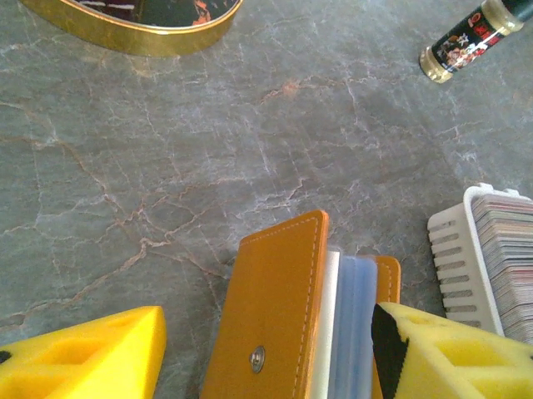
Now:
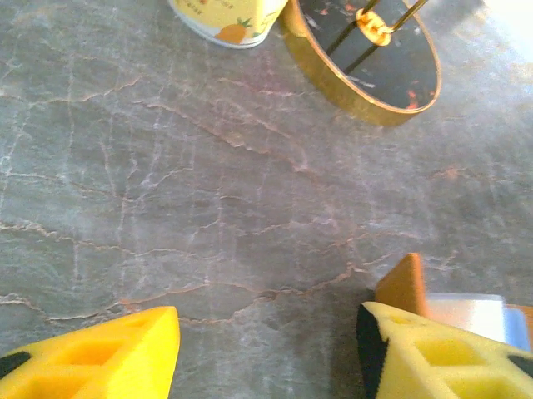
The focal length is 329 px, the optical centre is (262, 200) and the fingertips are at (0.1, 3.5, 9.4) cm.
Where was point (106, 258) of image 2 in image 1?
out of view
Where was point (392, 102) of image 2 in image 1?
[169, 22]
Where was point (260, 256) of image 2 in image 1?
out of view
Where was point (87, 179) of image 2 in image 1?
out of view
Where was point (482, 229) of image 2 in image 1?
[339, 141]
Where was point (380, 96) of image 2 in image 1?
[146, 17]
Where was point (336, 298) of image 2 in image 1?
[127, 289]
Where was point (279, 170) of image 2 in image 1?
[9, 156]
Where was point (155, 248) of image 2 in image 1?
out of view
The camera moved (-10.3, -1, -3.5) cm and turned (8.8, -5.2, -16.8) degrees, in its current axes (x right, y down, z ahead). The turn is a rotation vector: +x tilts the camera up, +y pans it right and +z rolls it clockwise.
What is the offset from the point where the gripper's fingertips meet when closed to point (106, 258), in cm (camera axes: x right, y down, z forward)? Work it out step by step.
Match in image 1: out of view, so can't triangulate
Depth ≈ 13.6 cm
Right of the camera = (x - centre x) * depth / focal length = (106 - 262) * 13.6 / 329 = -6.4 cm
Down from the camera = (y - centre y) * depth / focal length = (258 - 200) * 13.6 / 329 = 2.4 cm
Offset = (right, down, depth) - fingertips = (-6.4, 2.4, 13.6) - (0.1, 3.5, 9.4) = (-6.5, -1.1, 4.2) cm
Is that point where the fingertips would close? no
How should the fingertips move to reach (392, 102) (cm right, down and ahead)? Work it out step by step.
Match in image 1: (169, 22)
Lens distortion: small
Corrected for the turn = (169, 22) rotated by (-8.8, 5.2, 16.8) degrees = (249, 71)
Disparity in x = 249 - 392 = -143 px
Pixels from centre = 249 - 262 = -13 px
Depth = (focal length * move right - pixels from centre * move ahead) / disparity = (329 * (-10.3) - (-13) * (-3.5)) / (-143) = (-3388.7 - 45.5) / (-143) = -3434.2 / (-143) = 24.0 cm
Right of the camera = (x - centre x) * depth / focal length = (392 - 262) * 24.0 / 329 = 9.5 cm
Down from the camera = (y - centre y) * depth / focal length = (102 - 200) * 24.0 / 329 = -7.1 cm
Offset = (right, down, depth) - fingertips = (9.5, -7.1, 24.0) - (0.1, 3.5, 9.4) = (9.4, -10.6, 14.6) cm
Is that point where the fingertips would close? no
